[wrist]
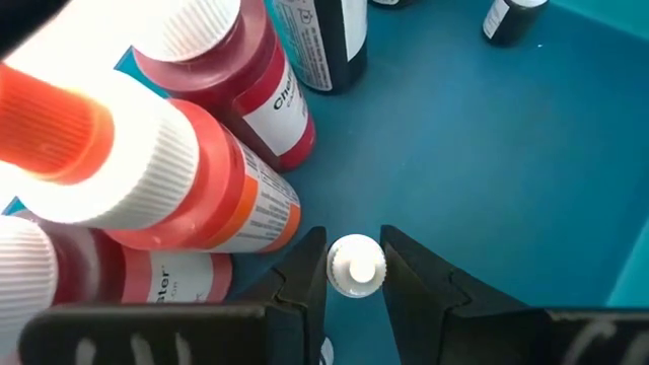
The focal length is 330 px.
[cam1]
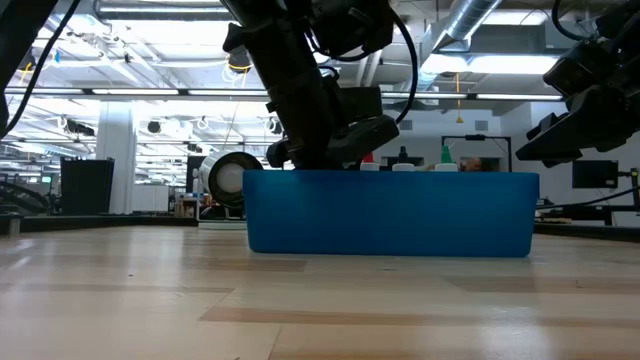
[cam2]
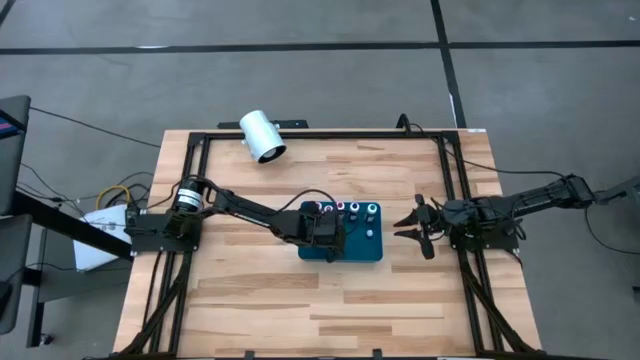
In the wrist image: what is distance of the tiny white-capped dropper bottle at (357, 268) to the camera Its depth is about 90 mm.
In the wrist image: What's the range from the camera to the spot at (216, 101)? It's 82 mm away.
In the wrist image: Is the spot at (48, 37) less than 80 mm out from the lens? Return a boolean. false
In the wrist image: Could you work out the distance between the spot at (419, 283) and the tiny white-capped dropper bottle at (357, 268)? 23 mm
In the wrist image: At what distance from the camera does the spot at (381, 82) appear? Looks like 153 mm.
